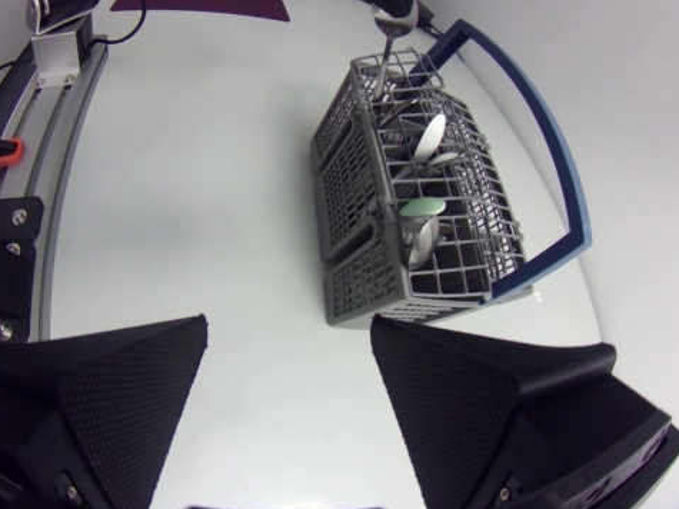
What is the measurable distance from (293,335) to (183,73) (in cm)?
35.2

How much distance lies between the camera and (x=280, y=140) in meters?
0.353

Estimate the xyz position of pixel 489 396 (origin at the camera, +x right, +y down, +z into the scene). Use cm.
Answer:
(3.1, 2.8, 5.6)

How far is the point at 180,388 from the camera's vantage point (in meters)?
0.084

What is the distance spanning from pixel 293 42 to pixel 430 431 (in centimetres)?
57.7

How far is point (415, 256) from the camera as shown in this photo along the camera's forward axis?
7.70 inches

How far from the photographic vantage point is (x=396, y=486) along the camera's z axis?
0.244 m

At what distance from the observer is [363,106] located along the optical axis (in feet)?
0.803

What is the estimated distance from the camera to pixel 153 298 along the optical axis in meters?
0.227

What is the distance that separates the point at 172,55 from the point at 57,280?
0.343m

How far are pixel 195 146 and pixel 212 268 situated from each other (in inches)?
5.46

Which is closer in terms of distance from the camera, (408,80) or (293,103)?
(408,80)

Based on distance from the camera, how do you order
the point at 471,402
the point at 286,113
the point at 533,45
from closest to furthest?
the point at 471,402
the point at 286,113
the point at 533,45

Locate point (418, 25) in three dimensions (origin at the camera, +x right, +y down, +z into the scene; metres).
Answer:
(0.269, -0.691, 0.796)

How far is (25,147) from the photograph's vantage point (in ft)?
0.579

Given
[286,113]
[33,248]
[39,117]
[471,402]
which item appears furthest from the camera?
[286,113]

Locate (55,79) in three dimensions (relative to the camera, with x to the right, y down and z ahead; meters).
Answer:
(-0.302, -0.191, 0.211)

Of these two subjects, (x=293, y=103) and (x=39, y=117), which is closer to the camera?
(x=39, y=117)

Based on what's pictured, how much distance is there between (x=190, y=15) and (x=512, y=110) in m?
0.782

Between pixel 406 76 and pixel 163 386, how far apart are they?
0.313 metres

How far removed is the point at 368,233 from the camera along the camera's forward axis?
0.240 metres

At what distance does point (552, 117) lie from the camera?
0.158 m

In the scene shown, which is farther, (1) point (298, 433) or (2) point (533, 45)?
(2) point (533, 45)
